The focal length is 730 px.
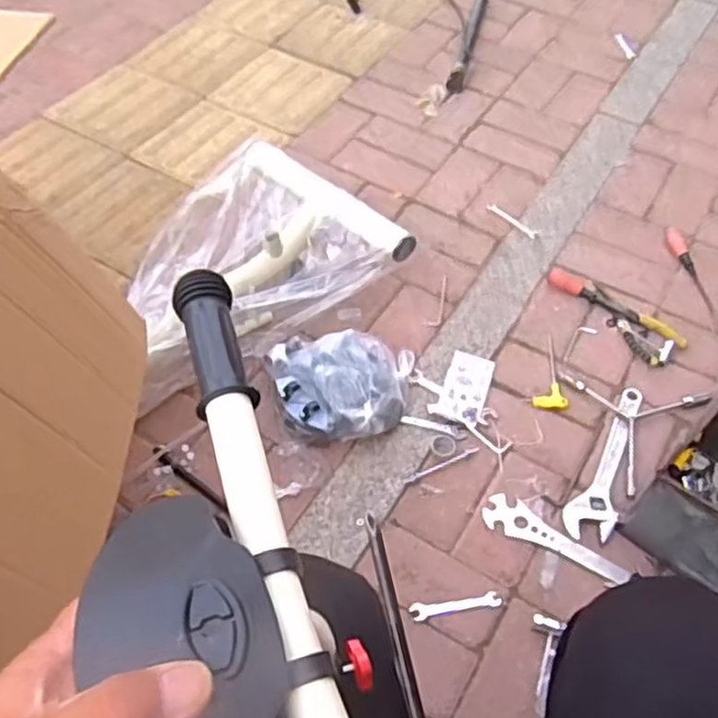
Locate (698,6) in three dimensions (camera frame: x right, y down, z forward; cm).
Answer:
(80.6, -83.6, 178.1)

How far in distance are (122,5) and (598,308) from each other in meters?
1.329

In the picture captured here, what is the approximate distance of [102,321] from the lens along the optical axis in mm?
717

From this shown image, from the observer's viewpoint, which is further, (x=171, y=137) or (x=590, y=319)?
(x=171, y=137)

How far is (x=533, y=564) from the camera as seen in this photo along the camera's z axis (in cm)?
99.5

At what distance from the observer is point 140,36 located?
1690mm

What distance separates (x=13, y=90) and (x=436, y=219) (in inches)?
37.18

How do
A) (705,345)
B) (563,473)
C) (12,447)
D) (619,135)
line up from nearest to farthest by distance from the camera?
(12,447) < (563,473) < (705,345) < (619,135)

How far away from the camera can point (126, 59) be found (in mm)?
1620

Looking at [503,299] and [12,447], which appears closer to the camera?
[12,447]

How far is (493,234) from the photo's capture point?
4.491 ft

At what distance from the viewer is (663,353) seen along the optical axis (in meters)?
1.204

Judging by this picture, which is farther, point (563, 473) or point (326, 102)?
point (326, 102)

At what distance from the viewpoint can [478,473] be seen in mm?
1069

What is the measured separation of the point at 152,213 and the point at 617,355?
86.4cm

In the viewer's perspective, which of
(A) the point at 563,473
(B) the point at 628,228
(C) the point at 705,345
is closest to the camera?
(A) the point at 563,473

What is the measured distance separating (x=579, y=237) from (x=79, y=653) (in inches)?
49.22

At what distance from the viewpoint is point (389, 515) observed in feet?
3.329

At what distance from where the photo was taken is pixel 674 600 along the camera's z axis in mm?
488

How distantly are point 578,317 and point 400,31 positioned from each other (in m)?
0.866

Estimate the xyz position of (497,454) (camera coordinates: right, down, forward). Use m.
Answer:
(0.206, 0.143, 1.085)

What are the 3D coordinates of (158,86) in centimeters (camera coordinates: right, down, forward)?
(-42.6, -57.8, 156.0)

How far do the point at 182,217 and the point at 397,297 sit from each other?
377mm
